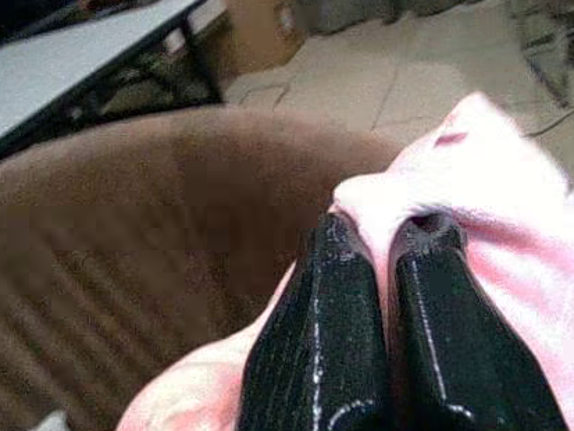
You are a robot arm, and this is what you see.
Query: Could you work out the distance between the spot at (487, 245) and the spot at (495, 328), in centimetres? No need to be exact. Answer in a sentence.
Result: The actual distance between the spot at (487, 245) and the spot at (495, 328) is close to 4 centimetres.
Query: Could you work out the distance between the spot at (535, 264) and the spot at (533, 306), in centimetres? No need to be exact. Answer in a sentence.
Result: The actual distance between the spot at (535, 264) and the spot at (533, 306) is close to 1 centimetre.
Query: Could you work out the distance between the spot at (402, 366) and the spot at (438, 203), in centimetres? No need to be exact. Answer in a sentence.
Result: The actual distance between the spot at (402, 366) and the spot at (438, 203) is close to 4 centimetres.
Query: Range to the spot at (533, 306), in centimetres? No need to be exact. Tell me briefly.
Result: The spot at (533, 306) sits 10 centimetres from the camera.
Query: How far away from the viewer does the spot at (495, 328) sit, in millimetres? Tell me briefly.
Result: The spot at (495, 328) sits 66 millimetres from the camera.
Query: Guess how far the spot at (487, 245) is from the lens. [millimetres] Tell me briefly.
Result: The spot at (487, 245) sits 103 millimetres from the camera.
